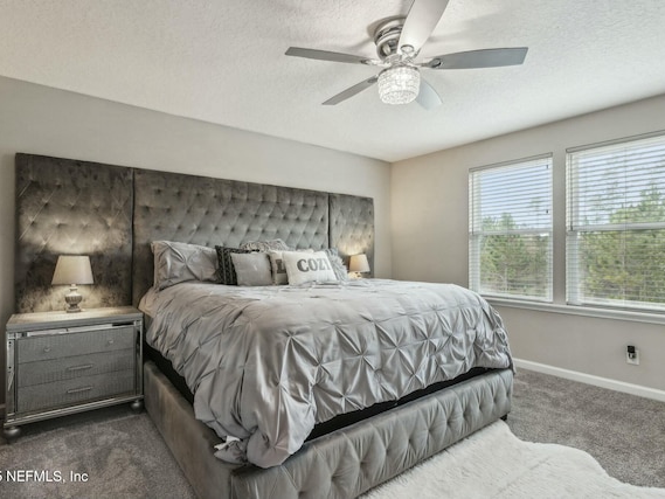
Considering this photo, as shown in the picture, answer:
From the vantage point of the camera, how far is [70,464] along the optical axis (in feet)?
6.50

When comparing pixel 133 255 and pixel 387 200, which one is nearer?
pixel 133 255

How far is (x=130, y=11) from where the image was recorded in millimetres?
1908

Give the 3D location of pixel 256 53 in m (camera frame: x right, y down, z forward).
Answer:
(-0.49, -1.27, 2.31)

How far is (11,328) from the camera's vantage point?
2.21 meters

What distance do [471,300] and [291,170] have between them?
257 cm

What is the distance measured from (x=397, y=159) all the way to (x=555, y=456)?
3844 mm

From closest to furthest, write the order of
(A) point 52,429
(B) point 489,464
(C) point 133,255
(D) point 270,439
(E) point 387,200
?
(D) point 270,439
(B) point 489,464
(A) point 52,429
(C) point 133,255
(E) point 387,200

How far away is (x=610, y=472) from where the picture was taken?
75.4 inches

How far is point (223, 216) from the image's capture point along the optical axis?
139 inches

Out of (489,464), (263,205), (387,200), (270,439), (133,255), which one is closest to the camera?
(270,439)

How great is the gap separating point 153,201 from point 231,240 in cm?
78

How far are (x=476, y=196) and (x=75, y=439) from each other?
13.9 feet

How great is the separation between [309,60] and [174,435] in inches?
95.3

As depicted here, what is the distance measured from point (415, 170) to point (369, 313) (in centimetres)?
346

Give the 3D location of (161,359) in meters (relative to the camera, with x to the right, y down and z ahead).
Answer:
(-1.17, 0.75, 2.46)

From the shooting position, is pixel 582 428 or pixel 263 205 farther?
pixel 263 205

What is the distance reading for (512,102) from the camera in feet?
10.1

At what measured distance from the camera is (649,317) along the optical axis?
9.63 ft

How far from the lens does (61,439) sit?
2.24m

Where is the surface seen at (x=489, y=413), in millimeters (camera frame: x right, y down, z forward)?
(1015, 1059, 2313)

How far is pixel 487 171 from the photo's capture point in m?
4.08

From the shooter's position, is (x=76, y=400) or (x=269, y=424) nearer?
(x=269, y=424)
